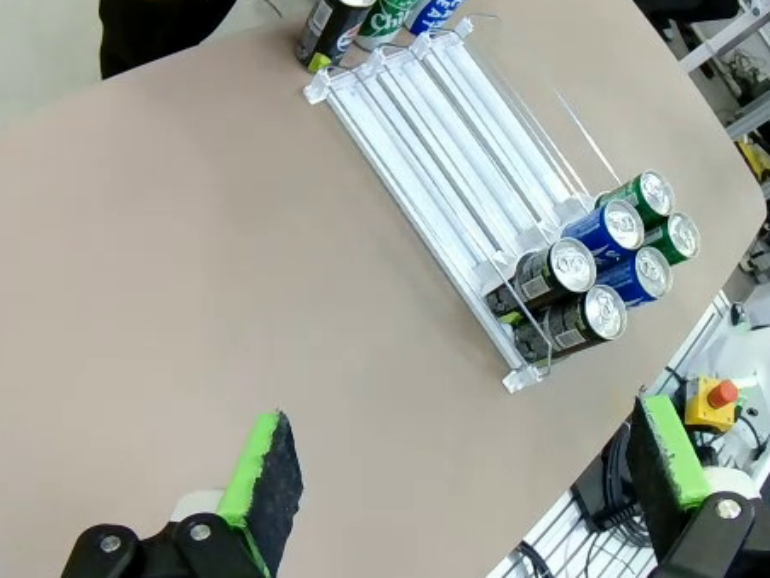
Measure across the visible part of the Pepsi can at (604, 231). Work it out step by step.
True span ~ 5.4 cm
Edge pixels: (592, 211), (622, 259)
Span in pixels = sqrt((622 - 592)**2 + (259 - 211)**2) = 57 px
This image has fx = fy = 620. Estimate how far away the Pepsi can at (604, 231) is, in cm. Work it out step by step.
Distance = focal length * true span / span in pixels = 620 * 5.4 / 57 = 58.7 cm
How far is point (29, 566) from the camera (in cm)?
36.2
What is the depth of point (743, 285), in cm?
237.2
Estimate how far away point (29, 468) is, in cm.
39.1
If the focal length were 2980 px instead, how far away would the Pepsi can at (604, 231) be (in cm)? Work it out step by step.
Distance = focal length * true span / span in pixels = 2980 * 5.4 / 57 = 282.3 cm
